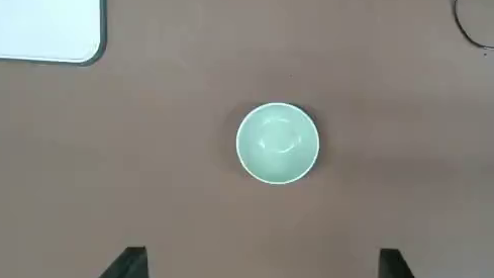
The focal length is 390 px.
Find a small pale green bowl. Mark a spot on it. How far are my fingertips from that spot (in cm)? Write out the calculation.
Where the fingertips would meet: at (265, 255), depth ≈ 15.6 cm
Small pale green bowl: at (277, 140), depth ≈ 60.7 cm
Ahead = object depth − fingertip depth = 60.7 − 15.6 = 45.1 cm
Right of the fingertips ≈ -0.6 cm
Down from the fingertips ≈ -3.2 cm
Distance = √(ahead² + right² + down²) = √(45.1² + (-0.6)² + (-3.2)²) = 45.2 cm
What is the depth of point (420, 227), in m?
0.636
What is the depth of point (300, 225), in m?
0.641
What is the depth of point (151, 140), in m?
0.626
